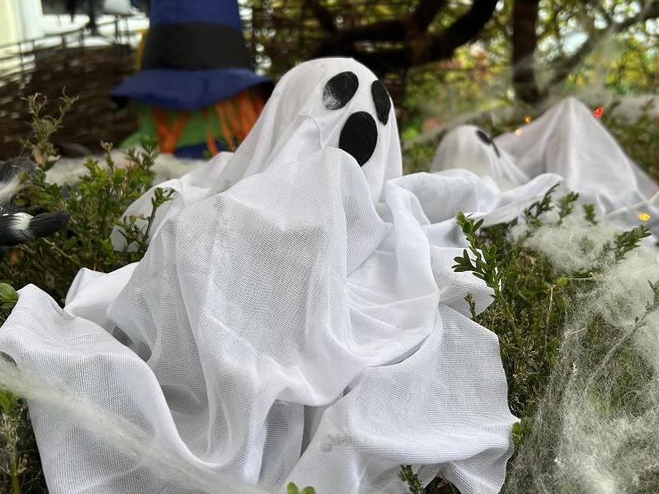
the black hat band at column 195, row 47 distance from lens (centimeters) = 311.0
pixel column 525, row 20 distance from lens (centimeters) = 389.2
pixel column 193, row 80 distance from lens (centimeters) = 309.2
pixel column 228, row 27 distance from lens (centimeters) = 318.7
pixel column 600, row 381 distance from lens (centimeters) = 203.1
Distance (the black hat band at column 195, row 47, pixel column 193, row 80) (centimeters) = 9.1
